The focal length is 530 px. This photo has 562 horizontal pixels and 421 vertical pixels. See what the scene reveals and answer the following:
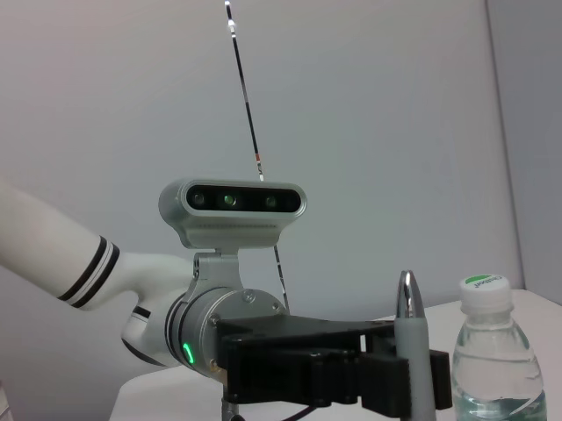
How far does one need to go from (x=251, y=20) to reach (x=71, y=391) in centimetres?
56.7

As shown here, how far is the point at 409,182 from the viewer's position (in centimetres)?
76.5

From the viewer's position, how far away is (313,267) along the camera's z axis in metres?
0.77

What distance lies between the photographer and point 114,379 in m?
0.76

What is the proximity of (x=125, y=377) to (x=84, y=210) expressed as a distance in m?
0.24

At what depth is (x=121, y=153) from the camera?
71.4 centimetres

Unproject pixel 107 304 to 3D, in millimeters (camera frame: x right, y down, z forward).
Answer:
(-247, 129, 738)

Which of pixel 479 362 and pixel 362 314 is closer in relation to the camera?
pixel 479 362

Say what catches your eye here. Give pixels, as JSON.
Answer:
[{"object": "pen", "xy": [409, 315]}]

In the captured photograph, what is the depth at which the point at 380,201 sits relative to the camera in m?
0.77

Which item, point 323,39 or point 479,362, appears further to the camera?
point 323,39

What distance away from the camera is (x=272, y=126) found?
735 mm

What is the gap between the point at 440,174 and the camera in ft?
2.52

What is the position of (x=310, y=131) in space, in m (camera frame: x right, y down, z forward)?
(0.033, -0.113, 0.740)

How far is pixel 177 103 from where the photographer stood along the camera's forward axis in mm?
715

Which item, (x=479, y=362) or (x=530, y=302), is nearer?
(x=479, y=362)

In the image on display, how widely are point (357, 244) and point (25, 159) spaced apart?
1.526ft

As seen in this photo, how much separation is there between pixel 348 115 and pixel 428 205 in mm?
176
